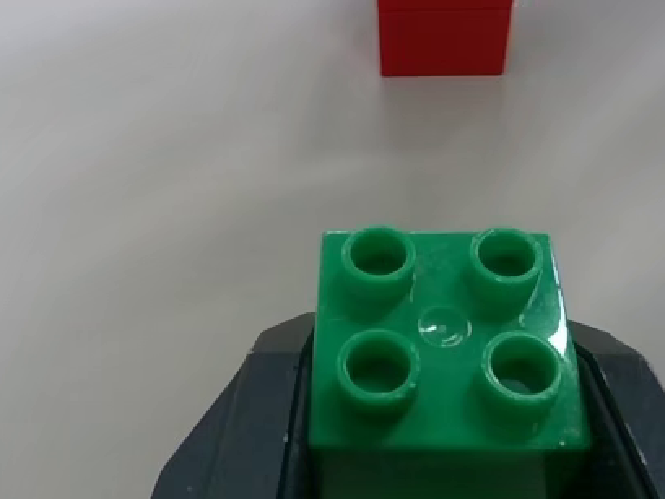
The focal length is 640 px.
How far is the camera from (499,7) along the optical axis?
0.493 feet

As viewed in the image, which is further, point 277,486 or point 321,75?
point 321,75

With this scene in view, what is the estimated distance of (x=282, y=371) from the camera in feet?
0.239

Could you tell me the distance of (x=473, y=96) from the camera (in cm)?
16.0

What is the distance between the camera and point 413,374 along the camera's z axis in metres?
0.066

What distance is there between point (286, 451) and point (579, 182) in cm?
10.0

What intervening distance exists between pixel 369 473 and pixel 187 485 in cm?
2.1

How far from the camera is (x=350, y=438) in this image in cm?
6.7

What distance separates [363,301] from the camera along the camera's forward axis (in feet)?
0.252

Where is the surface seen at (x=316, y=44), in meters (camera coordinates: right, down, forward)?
(-0.004, -0.056, 0.180)

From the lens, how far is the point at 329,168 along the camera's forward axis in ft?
0.497

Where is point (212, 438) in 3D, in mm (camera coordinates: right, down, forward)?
(-12, 19, 65)

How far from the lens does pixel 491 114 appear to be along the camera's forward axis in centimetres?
15.5

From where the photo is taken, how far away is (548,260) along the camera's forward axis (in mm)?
78

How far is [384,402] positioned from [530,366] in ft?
0.057

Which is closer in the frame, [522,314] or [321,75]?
[522,314]

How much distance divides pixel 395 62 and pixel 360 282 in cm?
10.5

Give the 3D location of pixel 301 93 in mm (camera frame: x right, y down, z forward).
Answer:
(-8, -40, 169)
